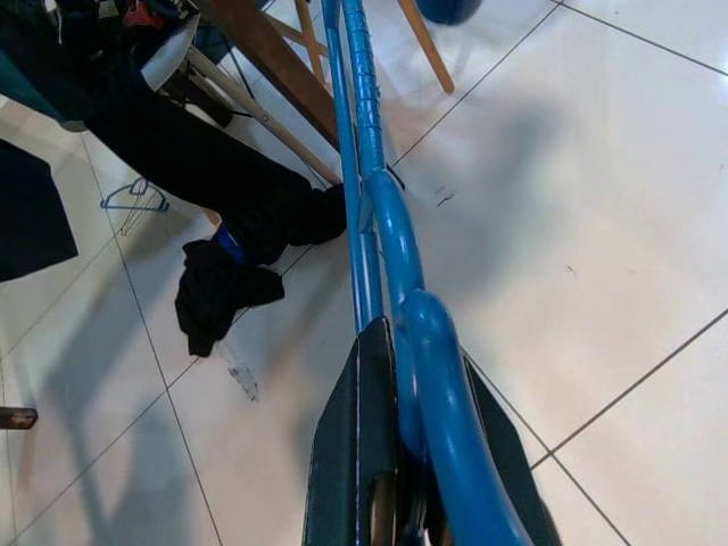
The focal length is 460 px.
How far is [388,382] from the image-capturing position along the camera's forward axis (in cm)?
7.6

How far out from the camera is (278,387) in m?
0.913

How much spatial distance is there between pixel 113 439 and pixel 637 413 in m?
1.101

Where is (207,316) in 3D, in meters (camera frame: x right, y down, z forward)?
(-0.366, 0.128, 1.029)

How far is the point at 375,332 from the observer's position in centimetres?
9.0

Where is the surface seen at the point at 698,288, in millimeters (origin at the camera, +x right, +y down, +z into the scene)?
(481, 42, 660)

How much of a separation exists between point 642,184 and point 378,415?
813mm

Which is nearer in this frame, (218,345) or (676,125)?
(676,125)

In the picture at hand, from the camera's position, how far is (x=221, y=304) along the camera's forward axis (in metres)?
1.025

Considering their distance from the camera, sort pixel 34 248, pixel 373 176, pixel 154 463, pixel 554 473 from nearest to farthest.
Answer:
pixel 373 176, pixel 34 248, pixel 554 473, pixel 154 463

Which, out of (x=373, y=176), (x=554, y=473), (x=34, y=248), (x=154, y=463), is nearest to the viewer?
(x=373, y=176)

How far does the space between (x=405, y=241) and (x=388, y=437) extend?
3.2 cm

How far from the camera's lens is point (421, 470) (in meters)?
0.070

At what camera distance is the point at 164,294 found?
114.8 centimetres

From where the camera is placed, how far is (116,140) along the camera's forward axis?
0.787m

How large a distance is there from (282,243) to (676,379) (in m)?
0.751

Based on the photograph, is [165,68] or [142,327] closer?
[165,68]

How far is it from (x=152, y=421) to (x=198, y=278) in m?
0.344

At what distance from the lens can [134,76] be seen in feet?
2.371

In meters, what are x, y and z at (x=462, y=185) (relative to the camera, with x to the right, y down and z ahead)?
(0.179, -0.142, 0.872)

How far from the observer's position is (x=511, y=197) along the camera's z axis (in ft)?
2.710

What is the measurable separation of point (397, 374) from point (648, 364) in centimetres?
71.8

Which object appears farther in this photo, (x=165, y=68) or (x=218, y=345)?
(x=218, y=345)
